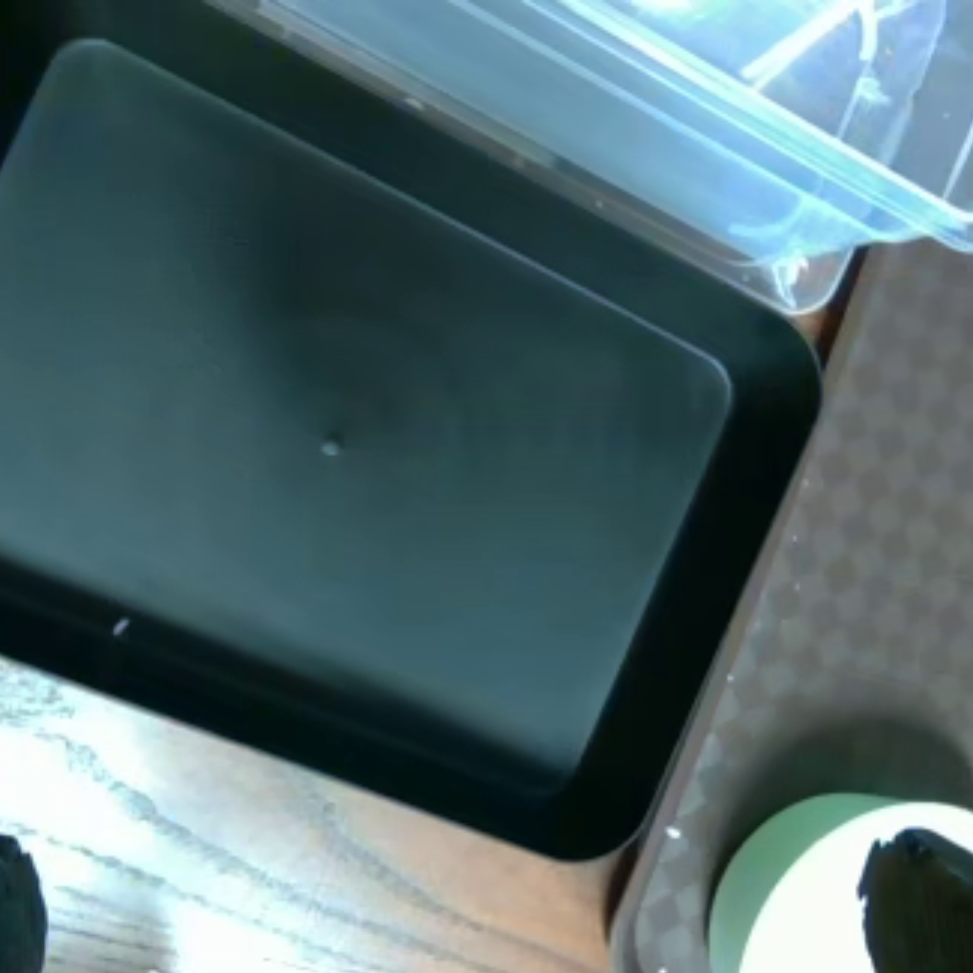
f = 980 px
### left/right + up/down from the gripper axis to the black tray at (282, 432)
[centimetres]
left 5.3, down 3.5

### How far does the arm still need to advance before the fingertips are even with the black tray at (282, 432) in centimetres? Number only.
22.8

